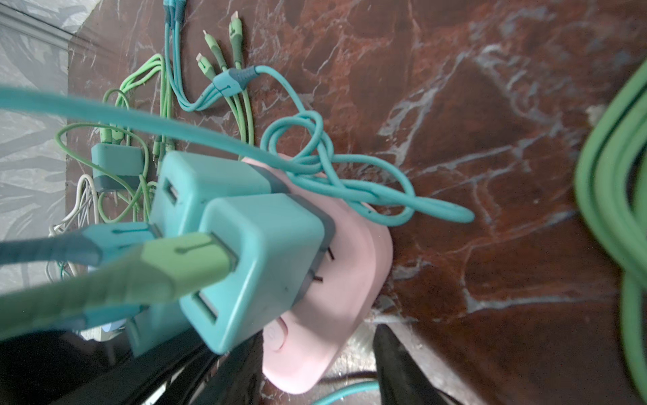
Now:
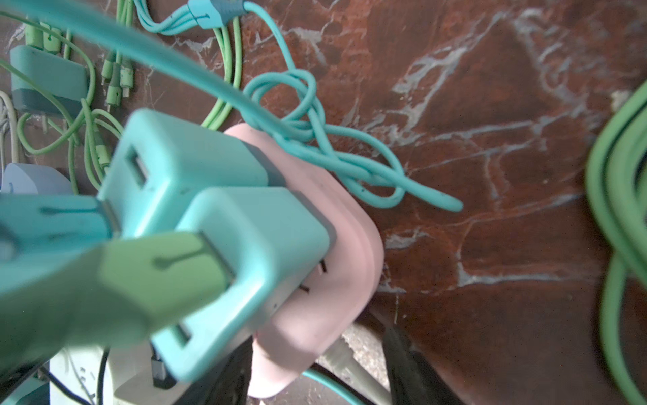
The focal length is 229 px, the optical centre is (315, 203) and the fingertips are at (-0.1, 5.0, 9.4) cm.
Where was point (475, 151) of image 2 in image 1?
[462, 179]
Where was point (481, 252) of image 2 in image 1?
[484, 277]
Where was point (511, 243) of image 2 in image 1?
[513, 265]
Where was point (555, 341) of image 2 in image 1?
[579, 366]
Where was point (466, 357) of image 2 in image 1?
[488, 387]
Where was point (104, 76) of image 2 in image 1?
[154, 154]
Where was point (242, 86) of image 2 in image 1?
[257, 142]
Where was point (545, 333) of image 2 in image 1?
[567, 359]
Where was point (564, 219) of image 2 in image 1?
[563, 237]
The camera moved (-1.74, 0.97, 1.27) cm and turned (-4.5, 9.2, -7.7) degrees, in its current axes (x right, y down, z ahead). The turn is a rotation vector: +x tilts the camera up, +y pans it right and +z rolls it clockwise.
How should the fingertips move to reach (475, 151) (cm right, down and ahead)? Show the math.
Match in image 1: (462, 179)
Lens distortion: small
Corrected for the turn = (462, 179) rotated by (4.5, -9.2, 7.7) degrees = (418, 180)
Shift in x = 418 − 475 = -57 px
Pixels from centre = 418 − 315 = 103 px
Depth = (focal length × move right − pixels from centre × move ahead) / shift = (229 × (-1.74) − 103 × 1.27) / (-57) = (-398.46 − 130.81) / (-57) = -529.27 / (-57) = 9.3 cm
Right of the camera = (x − centre x) × depth / focal length = (475 − 315) × 9.3 / 229 = 6.5 cm
Down from the camera = (y − centre y) × depth / focal length = (151 − 203) × 9.3 / 229 = -2.1 cm
Offset = (right, down, depth) − fingertips = (6.5, -2.1, 9.3) − (-0.1, 5.0, 9.4) = (6.6, -7.1, -0.1) cm
Between the fingers? no
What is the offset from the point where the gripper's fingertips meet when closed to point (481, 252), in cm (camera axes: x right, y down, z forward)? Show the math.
Match in image 1: (484, 277)
Lens distortion: small
Corrected for the turn = (484, 277) rotated by (4.5, -9.2, 7.7) degrees = (421, 269)
Shift in x = 421 − 481 = -60 px
Pixels from centre = 421 − 315 = 106 px
Depth = (focal length × move right − pixels from centre × move ahead) / shift = (229 × (-1.74) − 106 × 1.27) / (-60) = (-398.46 − 134.62) / (-60) = -533.08 / (-60) = 8.9 cm
Right of the camera = (x − centre x) × depth / focal length = (481 − 315) × 8.9 / 229 = 6.5 cm
Down from the camera = (y − centre y) × depth / focal length = (252 − 203) × 8.9 / 229 = 1.9 cm
Offset = (right, down, depth) − fingertips = (6.5, 1.9, 8.9) − (-0.1, 5.0, 9.4) = (6.6, -3.1, -0.5) cm
Between the fingers? no
